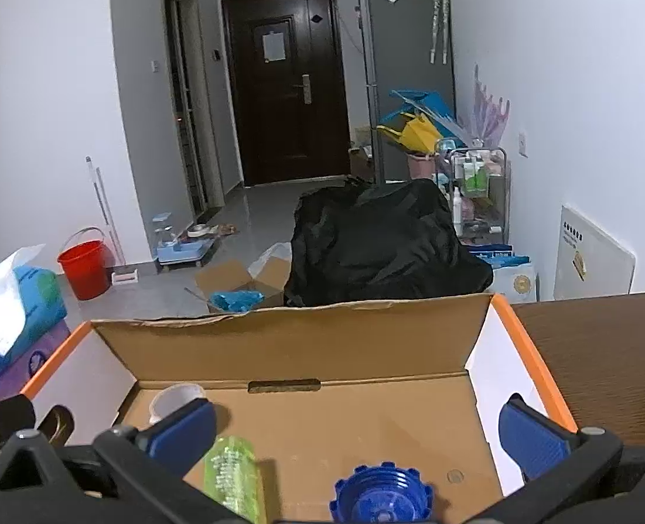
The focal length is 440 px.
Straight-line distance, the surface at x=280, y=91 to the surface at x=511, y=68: 3.19 m.
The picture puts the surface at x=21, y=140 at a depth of 2.32 m.
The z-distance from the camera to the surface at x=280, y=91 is 4.31 m.
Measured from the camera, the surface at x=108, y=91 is 2.24 m away.
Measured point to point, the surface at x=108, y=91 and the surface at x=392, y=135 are 1.75 m apart.
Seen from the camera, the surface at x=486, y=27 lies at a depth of 1.73 m.
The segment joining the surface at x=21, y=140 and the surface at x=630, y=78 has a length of 3.15 m.
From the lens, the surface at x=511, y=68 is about 1.52 m away.
